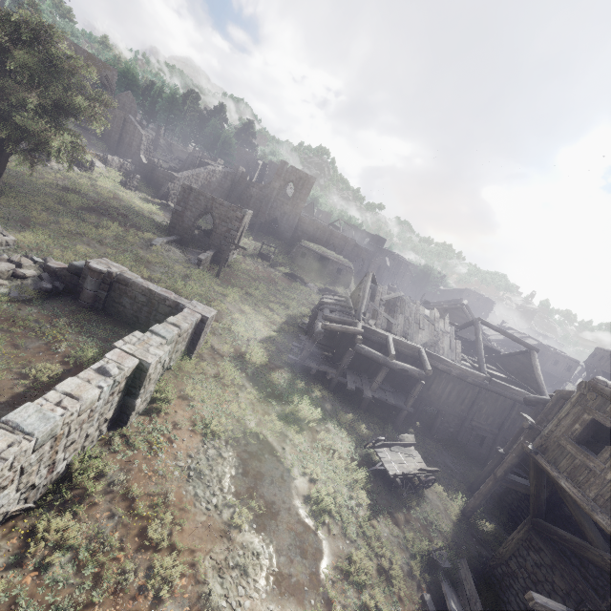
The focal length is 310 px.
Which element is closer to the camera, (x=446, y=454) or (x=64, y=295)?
(x=64, y=295)

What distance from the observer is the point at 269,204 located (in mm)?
47312

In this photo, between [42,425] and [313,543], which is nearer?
[42,425]

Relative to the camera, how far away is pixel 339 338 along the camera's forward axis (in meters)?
22.7

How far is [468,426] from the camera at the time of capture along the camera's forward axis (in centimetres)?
2059

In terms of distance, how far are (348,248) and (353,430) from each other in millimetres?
37945

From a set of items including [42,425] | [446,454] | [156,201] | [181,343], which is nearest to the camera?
[42,425]

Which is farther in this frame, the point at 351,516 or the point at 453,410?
the point at 453,410

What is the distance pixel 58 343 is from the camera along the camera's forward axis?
11141 millimetres

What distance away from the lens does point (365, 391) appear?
59.2ft

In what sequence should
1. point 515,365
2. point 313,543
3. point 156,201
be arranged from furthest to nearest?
point 156,201
point 515,365
point 313,543

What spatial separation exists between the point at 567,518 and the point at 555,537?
101 cm

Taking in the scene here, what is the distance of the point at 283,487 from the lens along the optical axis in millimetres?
10914

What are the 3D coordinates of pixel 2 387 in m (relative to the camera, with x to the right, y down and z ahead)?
(-8.81, 2.37, 8.88)

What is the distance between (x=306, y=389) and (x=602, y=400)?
11699 mm

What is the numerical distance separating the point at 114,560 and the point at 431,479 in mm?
12790

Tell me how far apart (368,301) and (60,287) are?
17.8 metres

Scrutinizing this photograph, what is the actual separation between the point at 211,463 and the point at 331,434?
6.14 meters

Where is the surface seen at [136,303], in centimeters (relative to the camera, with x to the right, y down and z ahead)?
(-787, -11, 1427)

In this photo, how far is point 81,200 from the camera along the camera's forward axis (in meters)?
23.3

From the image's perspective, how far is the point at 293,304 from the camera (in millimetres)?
29234

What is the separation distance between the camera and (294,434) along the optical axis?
13.5 meters

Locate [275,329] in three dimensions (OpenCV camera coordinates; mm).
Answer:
(-2232, 1807, 22672)
